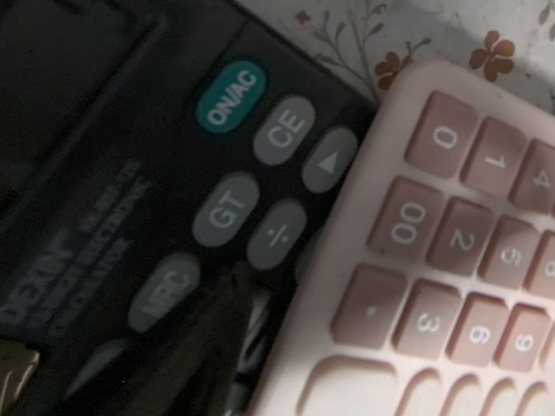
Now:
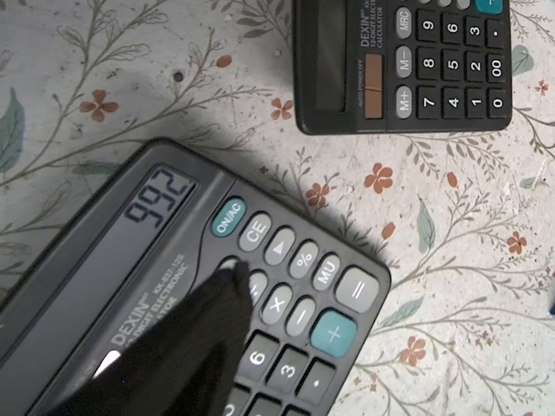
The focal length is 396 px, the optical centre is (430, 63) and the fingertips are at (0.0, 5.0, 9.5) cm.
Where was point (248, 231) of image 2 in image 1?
[271, 128]
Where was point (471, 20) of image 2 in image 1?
out of view
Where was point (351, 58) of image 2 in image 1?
out of view
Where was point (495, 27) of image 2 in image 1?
out of view
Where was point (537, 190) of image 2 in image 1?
out of view
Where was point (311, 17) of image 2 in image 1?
out of view
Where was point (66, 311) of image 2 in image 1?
out of view
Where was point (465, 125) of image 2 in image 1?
out of view
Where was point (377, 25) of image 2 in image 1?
out of view
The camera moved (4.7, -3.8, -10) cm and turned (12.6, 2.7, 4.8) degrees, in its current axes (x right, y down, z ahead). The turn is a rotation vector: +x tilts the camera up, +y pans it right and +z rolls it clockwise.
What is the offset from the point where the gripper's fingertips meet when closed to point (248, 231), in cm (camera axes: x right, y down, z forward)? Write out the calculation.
In image 1: (271, 128)
Lens distortion: small
Corrected for the turn = (271, 128) rotated by (-12.6, -2.7, -4.8) degrees = (247, 240)
Parallax in y = 240 - 231 = 9 px, too small to triangulate
Estimated depth ≈ 18.7 cm
Right of the camera ≈ -8.6 cm
Down from the camera ≈ 7.5 cm
From the fingertips = (right, down, depth) - fingertips = (-8.6, 7.5, 18.7) - (0.0, 5.0, 9.5) = (-8.6, 2.5, 9.2) cm
Between the fingers? no
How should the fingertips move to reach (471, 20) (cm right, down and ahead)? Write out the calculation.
In image 1: out of view, so can't triangulate
Estimated depth ≈ 25.3 cm
Right of the camera ≈ 2.6 cm
Down from the camera ≈ -2.5 cm
From the fingertips = (right, down, depth) - fingertips = (2.6, -2.5, 25.3) - (0.0, 5.0, 9.5) = (2.6, -7.5, 15.8) cm
Between the fingers? no
